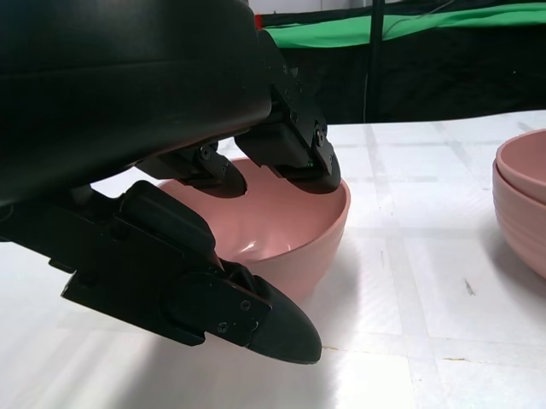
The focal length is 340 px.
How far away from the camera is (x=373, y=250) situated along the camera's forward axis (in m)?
0.230

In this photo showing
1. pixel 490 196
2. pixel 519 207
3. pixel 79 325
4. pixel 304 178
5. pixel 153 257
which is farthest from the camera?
pixel 490 196

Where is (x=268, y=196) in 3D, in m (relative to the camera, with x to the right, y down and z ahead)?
(-0.006, -0.006, 0.233)

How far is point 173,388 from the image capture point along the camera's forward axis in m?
0.156

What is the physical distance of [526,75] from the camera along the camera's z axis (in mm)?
682

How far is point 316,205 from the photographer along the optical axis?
214mm

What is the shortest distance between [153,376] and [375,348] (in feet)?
0.357

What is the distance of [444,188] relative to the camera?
29.5 cm

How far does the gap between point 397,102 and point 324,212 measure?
2.084ft

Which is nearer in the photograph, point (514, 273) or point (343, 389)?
point (343, 389)

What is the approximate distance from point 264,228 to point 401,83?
0.633m

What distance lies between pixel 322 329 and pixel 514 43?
0.764 metres

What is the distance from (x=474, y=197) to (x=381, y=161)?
4.03 inches

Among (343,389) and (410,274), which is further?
(410,274)

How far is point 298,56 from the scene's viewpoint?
688 mm

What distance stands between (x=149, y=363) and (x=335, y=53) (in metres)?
0.677

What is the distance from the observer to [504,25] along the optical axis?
653mm

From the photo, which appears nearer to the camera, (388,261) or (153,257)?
(153,257)

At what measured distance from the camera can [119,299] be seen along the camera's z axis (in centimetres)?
8.0

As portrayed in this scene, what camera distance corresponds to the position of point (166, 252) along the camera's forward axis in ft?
0.275

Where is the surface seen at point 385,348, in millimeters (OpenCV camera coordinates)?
(52, 70, 164)

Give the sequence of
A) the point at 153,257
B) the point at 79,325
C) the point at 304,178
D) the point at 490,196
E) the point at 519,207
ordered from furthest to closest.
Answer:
1. the point at 490,196
2. the point at 79,325
3. the point at 519,207
4. the point at 304,178
5. the point at 153,257

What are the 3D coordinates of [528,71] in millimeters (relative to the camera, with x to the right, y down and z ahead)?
(508, -271, 678)
